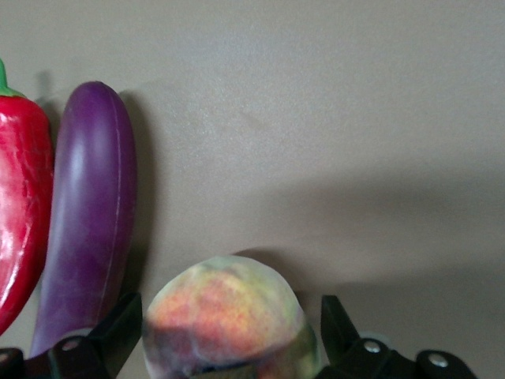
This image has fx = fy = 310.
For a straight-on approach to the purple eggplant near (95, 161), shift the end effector 0.067 m to the left and 0.075 m up.
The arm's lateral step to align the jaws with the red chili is 0.117 m to the left.
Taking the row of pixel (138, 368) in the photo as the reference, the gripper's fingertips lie above it.
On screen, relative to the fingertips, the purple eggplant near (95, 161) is higher.
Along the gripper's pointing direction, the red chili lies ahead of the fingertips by 0.017 m.
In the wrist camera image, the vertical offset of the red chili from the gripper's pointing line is 0.079 m up.
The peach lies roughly 0.050 m from the fingertips.
